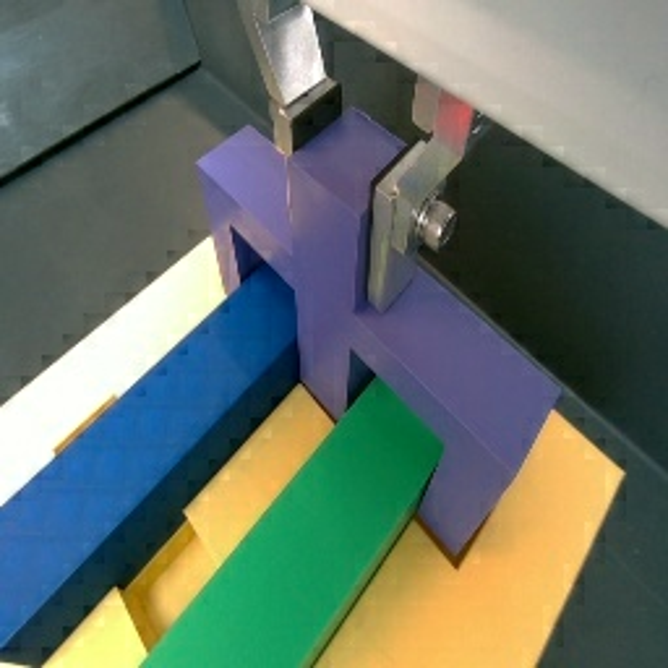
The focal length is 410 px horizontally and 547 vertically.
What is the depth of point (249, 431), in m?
0.190
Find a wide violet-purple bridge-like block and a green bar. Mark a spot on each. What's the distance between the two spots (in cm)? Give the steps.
Wide violet-purple bridge-like block: pixel (303, 215), depth ~ 13.7 cm
Green bar: pixel (283, 593), depth ~ 13.8 cm
Gap across the image ~ 9.7 cm
Depth gap = 13.8 - 13.7 = 0.1 cm
Total distance = sqrt(gap across the image**2 + depth gap**2) = sqrt(9.7**2 + 0.1**2) = 9.7 cm
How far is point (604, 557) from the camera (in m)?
0.218
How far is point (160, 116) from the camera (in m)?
0.402
